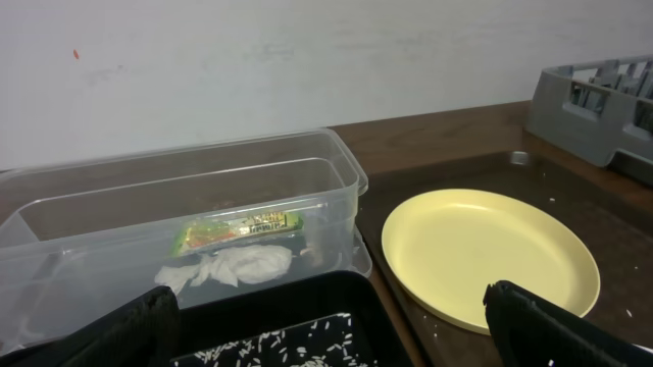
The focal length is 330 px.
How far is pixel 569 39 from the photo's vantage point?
0.65 meters

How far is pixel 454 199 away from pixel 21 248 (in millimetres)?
382

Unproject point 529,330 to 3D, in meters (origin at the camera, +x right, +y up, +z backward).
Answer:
(0.043, -0.032, -0.071)

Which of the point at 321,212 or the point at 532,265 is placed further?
the point at 532,265

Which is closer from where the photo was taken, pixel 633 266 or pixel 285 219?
pixel 285 219

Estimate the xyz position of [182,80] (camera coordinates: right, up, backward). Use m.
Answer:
(-0.235, 0.167, -0.528)

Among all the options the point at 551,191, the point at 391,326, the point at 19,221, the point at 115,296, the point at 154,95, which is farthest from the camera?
the point at 154,95

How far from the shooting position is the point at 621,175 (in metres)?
0.44

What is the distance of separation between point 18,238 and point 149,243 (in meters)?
0.16

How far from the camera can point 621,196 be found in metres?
0.40

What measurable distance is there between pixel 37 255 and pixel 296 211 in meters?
0.17

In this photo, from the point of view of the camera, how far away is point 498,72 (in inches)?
25.69

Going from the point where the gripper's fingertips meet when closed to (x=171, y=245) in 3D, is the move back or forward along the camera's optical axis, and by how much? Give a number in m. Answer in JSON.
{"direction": "forward", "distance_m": 0.143}

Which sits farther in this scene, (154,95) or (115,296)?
(154,95)

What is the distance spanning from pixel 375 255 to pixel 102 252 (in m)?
0.22

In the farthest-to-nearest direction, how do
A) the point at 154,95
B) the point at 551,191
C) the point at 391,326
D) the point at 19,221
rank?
1. the point at 154,95
2. the point at 551,191
3. the point at 19,221
4. the point at 391,326

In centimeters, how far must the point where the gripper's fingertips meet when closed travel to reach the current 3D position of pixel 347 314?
19.1

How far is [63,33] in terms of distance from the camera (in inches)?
18.23

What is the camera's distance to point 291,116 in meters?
0.60

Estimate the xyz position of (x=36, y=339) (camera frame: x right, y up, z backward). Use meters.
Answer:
(-0.228, -0.121, -0.256)

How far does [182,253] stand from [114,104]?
403 mm

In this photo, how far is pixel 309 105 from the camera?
0.60 m

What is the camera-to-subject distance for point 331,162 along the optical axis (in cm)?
34.5

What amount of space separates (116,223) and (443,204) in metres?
0.36

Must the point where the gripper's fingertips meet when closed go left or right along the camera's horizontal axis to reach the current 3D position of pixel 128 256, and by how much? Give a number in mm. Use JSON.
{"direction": "left", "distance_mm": 141}

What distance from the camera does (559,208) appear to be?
381 mm

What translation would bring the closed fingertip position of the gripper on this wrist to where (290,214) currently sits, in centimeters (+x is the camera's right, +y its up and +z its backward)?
(-2.8, 1.0, -15.7)
